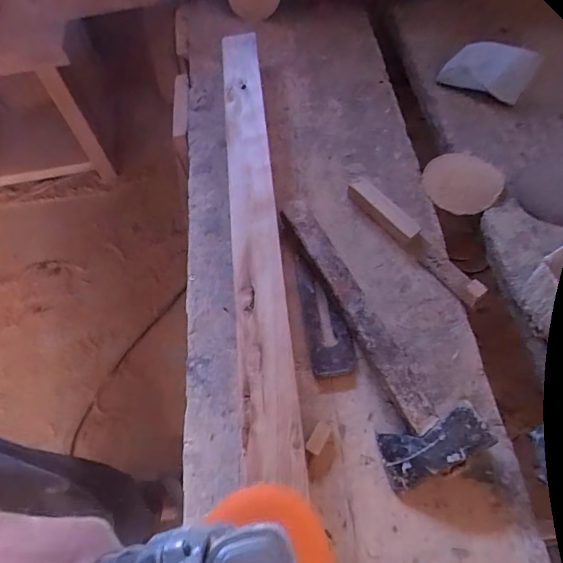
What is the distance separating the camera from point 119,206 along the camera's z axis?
1.534m

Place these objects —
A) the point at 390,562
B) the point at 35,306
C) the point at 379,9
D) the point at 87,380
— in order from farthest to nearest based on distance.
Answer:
the point at 35,306 > the point at 87,380 > the point at 379,9 > the point at 390,562

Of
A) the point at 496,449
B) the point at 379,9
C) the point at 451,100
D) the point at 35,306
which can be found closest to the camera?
the point at 496,449

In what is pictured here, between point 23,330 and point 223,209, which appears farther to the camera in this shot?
point 23,330

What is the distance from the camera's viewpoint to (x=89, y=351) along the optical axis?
1.228 meters

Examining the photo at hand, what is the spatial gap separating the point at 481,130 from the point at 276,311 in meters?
0.398

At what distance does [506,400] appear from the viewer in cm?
104.7

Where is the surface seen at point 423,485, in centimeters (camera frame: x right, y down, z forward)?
(12.4, 17.9, 37.8)

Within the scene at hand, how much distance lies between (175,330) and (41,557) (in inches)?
38.16

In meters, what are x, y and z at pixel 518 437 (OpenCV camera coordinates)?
(0.552, 0.363, 1.005)

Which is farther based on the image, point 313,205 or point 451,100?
point 451,100

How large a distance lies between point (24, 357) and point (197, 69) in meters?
0.951

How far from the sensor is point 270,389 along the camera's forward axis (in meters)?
0.380

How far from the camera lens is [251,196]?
491 millimetres

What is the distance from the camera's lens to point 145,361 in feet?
3.849

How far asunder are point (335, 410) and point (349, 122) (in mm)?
410

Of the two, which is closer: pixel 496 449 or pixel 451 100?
pixel 496 449

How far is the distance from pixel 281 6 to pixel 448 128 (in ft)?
1.443

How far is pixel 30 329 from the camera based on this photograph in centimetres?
127.3

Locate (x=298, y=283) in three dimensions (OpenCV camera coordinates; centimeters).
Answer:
(1.9, 0.3, 49.0)

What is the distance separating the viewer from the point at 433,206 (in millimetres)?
532

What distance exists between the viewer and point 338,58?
28.09 inches

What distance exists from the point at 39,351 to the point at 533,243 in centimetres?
125.8
